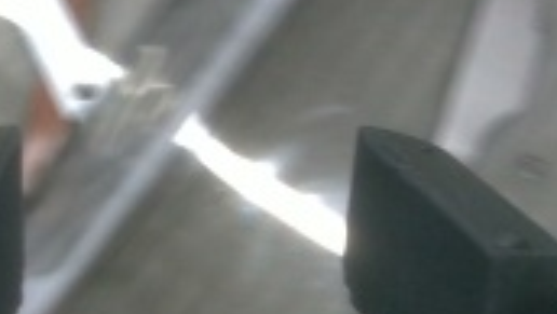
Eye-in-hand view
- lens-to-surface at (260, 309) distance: 215 millimetres
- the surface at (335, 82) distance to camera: 235 millimetres
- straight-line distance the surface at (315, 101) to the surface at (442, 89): 40 millimetres
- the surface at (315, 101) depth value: 233 millimetres
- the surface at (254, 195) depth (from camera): 223 millimetres
